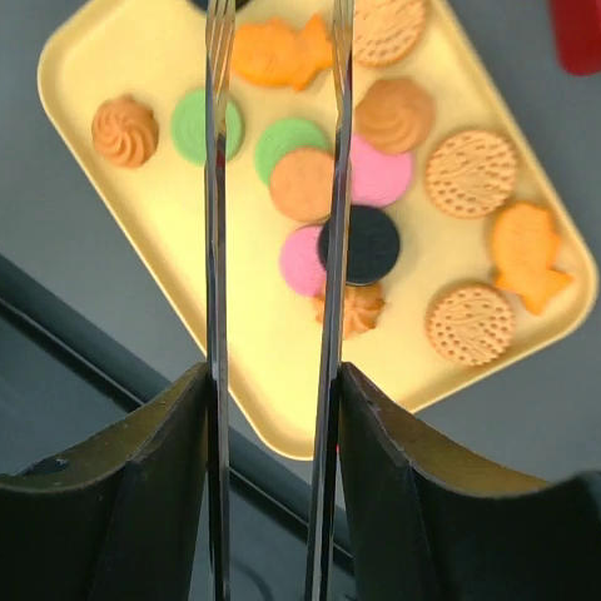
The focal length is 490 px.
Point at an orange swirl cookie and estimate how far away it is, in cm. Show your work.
Location: (123, 125)
Endpoints: (97, 112), (154, 152)
Span in pixels = sqrt((154 - 97)**2 + (152 - 112)**2) = 70 px
Actual span ~ 4.1 cm
Depth = focal length * actual span / span in pixels = 490 * 4.1 / 70 = 28.7 cm
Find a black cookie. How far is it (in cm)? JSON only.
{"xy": [373, 253], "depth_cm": 27.2}
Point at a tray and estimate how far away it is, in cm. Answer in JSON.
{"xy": [114, 49], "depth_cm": 29.5}
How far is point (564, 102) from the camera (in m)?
0.26
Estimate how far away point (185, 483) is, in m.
0.10
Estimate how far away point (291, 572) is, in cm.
34.8
